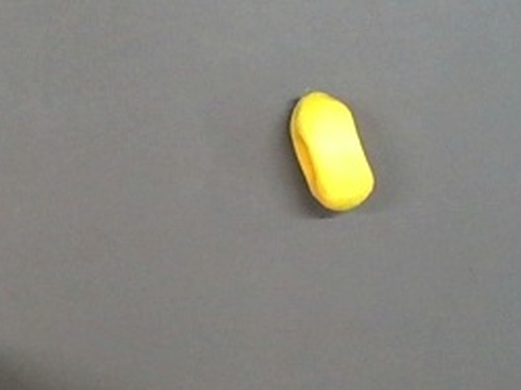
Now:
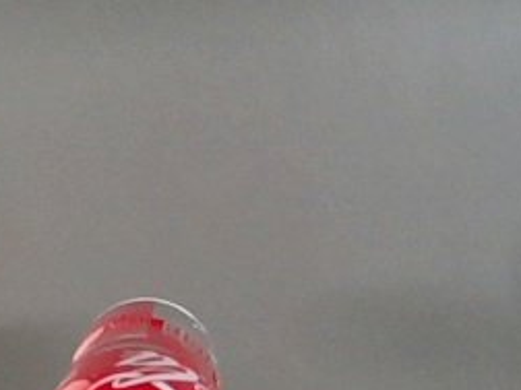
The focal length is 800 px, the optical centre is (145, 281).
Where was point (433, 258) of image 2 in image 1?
[128, 112]
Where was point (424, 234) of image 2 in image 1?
[118, 89]
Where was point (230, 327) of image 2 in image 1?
out of view
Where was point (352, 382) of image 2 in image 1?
[67, 228]
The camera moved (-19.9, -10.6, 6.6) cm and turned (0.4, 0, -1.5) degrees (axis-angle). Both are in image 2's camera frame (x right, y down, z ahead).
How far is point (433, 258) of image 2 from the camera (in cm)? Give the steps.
Same point in image 1: (128, 112)
Lens distortion: small
With the camera's turn undone = (128, 112) rotated by (-0.4, 0, 1.5) degrees = (132, 117)
Shift in x = 132 - 433 = -301 px
Pixels from centre = 132 - 145 = -13 px
Depth = (focal length * move right - pixels from centre * move ahead) / shift = (800 * (-19.9) - (-13) * 6.6) / (-301) = (-15920 - (-85.8)) / (-301) = -15834.2 / (-301) = 52.6 cm
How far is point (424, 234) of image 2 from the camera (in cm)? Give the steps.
Same point in image 1: (118, 89)
Lens distortion: small
With the camera's turn undone = (118, 89) rotated by (-0.4, 0, 1.5) degrees = (123, 94)
Shift in x = 123 - 424 = -301 px
Pixels from centre = 123 - 145 = -22 px
Depth = (focal length * move right - pixels from centre * move ahead) / shift = (800 * (-19.9) - (-22) * 6.6) / (-301) = (-15920 - (-145.2)) / (-301) = -15774.8 / (-301) = 52.4 cm
